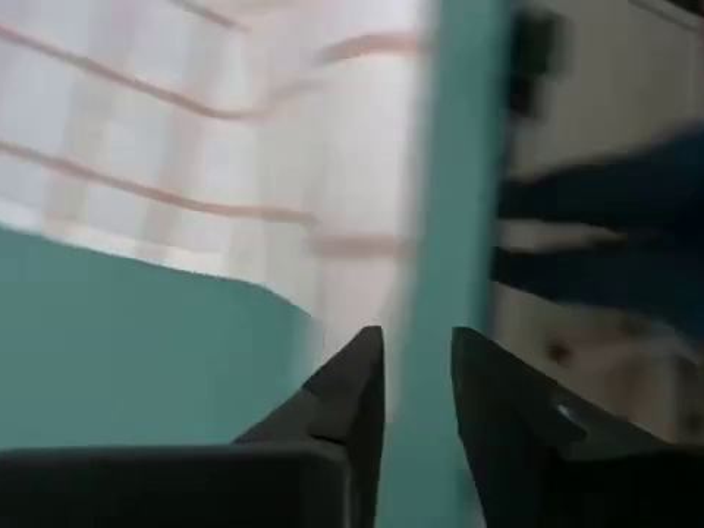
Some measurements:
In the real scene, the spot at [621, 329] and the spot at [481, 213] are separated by one thousand four hundred thirty-seven millimetres, point to point.
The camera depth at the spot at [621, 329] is one thousand five hundred sixty-nine millimetres.
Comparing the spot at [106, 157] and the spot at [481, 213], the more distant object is the spot at [481, 213].
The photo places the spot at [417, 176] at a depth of three hundred eighty-six millimetres.
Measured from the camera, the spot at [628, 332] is one thousand five hundred eighty-four millimetres away.
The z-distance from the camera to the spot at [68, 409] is two hundred ninety-four millimetres.
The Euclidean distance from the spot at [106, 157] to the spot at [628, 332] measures one thousand seven hundred twenty-one millimetres.
